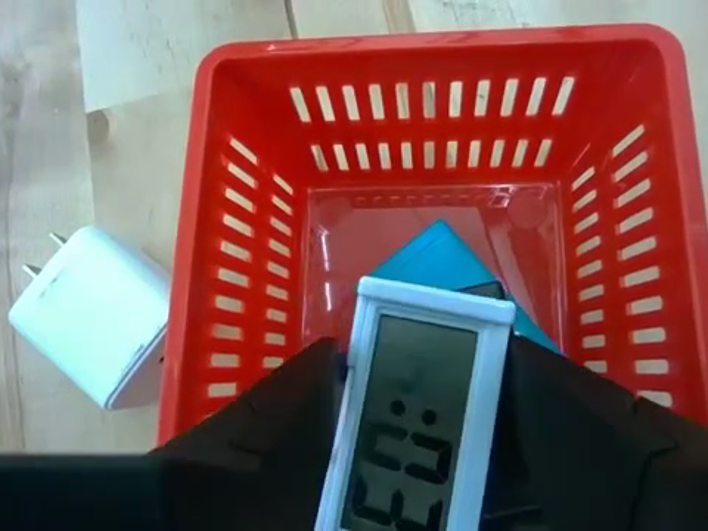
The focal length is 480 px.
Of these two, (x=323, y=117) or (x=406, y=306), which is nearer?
(x=406, y=306)

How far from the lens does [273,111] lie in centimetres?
13.0

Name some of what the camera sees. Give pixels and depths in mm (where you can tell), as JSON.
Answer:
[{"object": "small white-framed digital clock", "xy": [413, 413], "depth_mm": 102}, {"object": "white plug charger", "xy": [92, 332], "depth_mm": 138}, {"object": "red mesh basket", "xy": [438, 89]}]

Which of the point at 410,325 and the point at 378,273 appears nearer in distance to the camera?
the point at 410,325

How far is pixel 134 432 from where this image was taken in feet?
0.52

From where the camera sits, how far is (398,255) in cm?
13.8

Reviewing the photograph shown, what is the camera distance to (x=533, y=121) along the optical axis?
0.13 meters

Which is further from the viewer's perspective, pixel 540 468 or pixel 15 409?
pixel 15 409

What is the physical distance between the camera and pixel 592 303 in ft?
0.43

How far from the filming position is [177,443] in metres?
0.06

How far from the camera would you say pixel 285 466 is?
6.6 centimetres

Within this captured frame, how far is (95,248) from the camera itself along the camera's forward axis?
0.476 ft

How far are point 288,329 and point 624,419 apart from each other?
0.336 ft

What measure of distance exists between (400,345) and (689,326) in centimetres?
5.8

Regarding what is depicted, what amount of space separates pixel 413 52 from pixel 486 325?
0.06m

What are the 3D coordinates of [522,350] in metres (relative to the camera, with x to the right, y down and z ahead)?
(0.034, 0.017, 0.094)

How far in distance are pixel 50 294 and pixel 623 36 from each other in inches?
6.45

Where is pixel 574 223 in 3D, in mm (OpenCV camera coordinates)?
(67, -13, 141)
